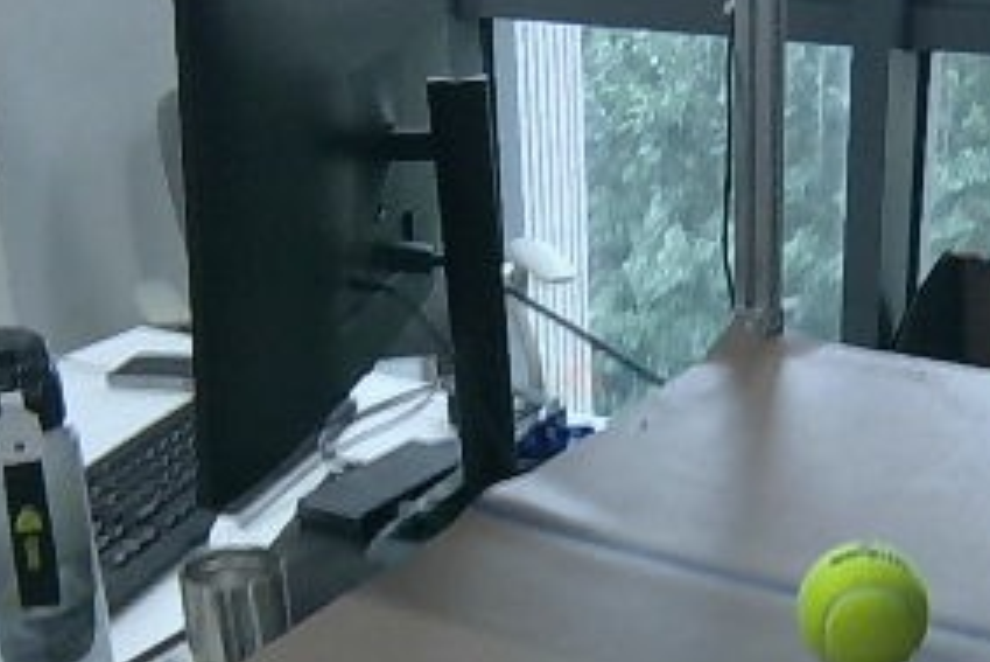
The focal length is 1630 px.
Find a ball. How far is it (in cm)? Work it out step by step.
Location: (865, 607)
Edges: (815, 563), (907, 654)
Apparent size = √((907 − 815)² + (654 − 563)²) = 129 px
Physical size ≈ 6.5 cm
Distance = focal length × physical size / apparent size = 1630 × 6.5 / 129 = 82.1 cm
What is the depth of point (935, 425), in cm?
116.9
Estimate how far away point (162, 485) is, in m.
1.211
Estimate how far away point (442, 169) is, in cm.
111.2
